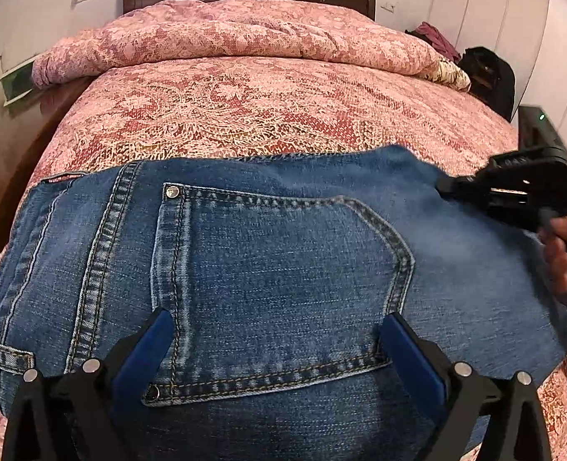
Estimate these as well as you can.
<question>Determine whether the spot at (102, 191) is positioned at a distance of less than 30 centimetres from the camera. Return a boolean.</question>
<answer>true</answer>
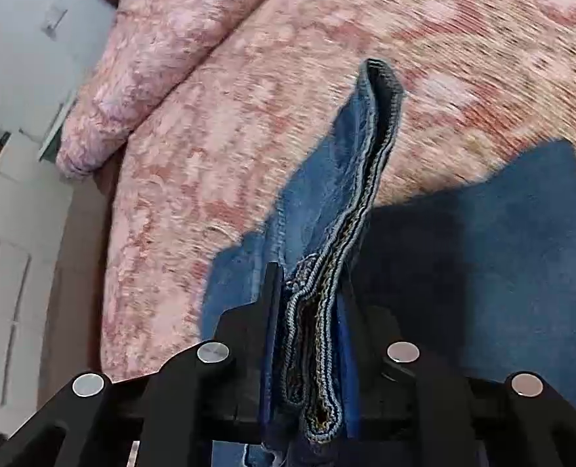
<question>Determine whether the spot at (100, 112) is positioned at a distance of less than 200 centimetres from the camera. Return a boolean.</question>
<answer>true</answer>
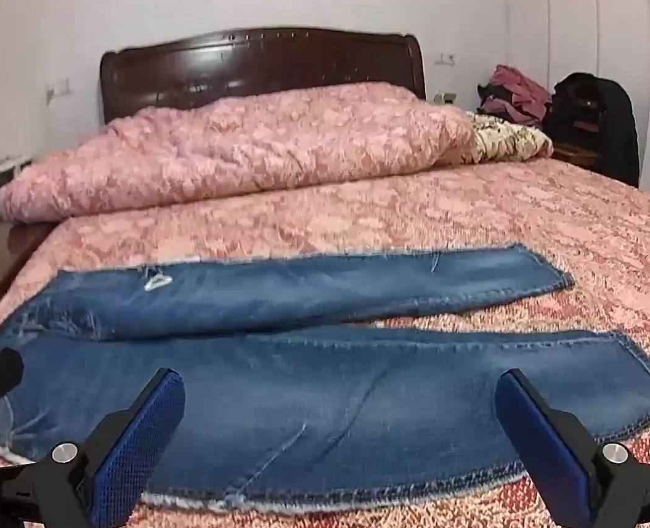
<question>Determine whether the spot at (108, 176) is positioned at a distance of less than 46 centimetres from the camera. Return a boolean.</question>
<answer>false</answer>
